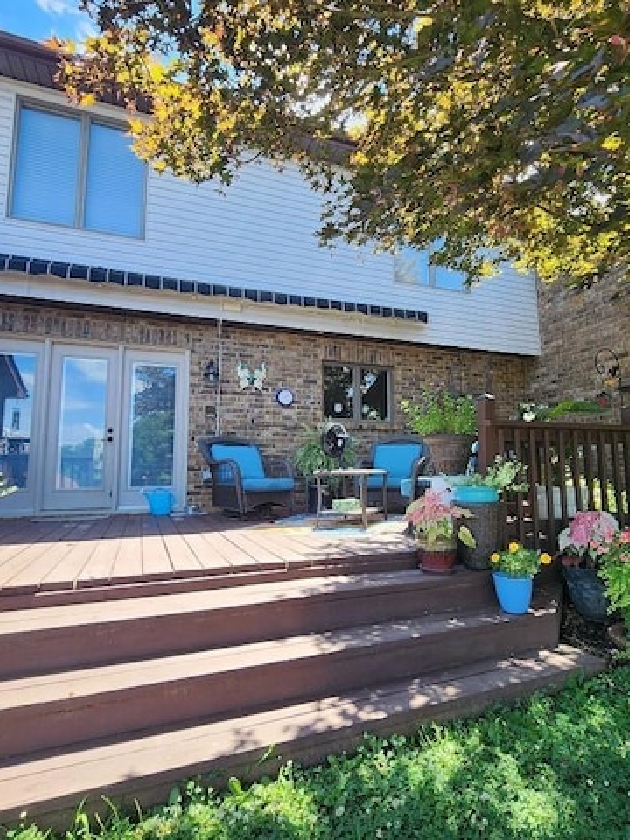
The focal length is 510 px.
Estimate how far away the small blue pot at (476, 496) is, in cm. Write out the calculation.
Endpoints: (452, 495), (499, 495)
True size ≈ 31.7 cm
Size in pixels = 499 - 452 = 47 px
Distance = focal length * true size / size in pixels = 510 * 31.7 / 47 = 344.0 cm
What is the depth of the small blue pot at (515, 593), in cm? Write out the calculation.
Endpoints: (512, 576), (512, 614)
True size ≈ 23.9 cm
Size in pixels = 614 - 576 = 38 px
Distance = focal length * true size / size in pixels = 510 * 23.9 / 38 = 320.8 cm
